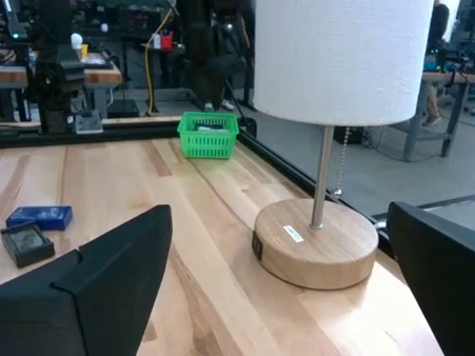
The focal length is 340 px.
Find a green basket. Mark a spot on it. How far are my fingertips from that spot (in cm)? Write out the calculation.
Where the fingertips would meet: pixel (287, 224), depth ≈ 10.9 cm
Green basket: pixel (205, 144), depth ≈ 64.2 cm
Forward = object depth - fingertip depth = 64.2 - 10.9 = 53.3 cm
Right of the fingertips ≈ -10.2 cm
Down from the fingertips ≈ -5.9 cm
Straight-line distance = √(forward² + right² + down²) = √(53.3² + (-10.2)² + (-5.9)²) = 54.6 cm
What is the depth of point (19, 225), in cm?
37.8
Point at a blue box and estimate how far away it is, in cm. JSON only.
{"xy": [51, 217], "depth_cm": 39.9}
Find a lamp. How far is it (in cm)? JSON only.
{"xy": [343, 25], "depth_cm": 25.0}
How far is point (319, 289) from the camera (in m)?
0.34
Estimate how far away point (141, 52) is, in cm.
430.9
